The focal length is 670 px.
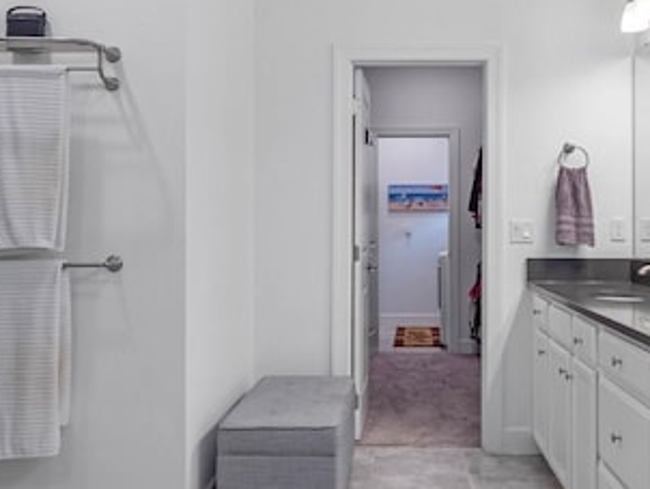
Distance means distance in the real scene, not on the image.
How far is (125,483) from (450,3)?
251 cm

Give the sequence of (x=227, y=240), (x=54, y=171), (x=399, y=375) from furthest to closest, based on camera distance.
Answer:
(x=399, y=375)
(x=227, y=240)
(x=54, y=171)

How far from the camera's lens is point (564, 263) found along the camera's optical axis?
3164mm

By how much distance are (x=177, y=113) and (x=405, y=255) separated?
5.11m

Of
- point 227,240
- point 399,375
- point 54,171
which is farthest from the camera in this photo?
point 399,375

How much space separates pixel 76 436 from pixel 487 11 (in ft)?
8.37

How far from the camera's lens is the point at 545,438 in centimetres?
281

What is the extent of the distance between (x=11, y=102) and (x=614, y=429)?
83.6 inches

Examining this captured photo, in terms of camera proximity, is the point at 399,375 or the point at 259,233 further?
the point at 399,375

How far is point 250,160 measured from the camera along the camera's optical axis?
3.29m

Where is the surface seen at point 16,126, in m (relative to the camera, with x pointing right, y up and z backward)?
(-0.97, 0.38, -2.27)

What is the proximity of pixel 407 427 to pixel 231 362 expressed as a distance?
1285 millimetres

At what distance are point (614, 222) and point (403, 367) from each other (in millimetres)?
2652

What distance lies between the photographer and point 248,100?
3235mm

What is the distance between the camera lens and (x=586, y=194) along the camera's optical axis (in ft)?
10.1

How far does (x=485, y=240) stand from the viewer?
3.28 meters

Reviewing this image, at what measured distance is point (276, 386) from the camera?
3014 millimetres

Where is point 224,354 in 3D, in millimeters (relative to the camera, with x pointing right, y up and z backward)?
(-398, -451, -2844)

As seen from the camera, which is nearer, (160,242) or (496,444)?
(160,242)

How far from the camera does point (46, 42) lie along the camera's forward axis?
224cm

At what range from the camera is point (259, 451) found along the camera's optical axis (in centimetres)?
244

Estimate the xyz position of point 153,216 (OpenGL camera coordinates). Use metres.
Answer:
(-0.57, 0.10, -2.38)

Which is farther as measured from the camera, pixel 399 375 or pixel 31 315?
pixel 399 375
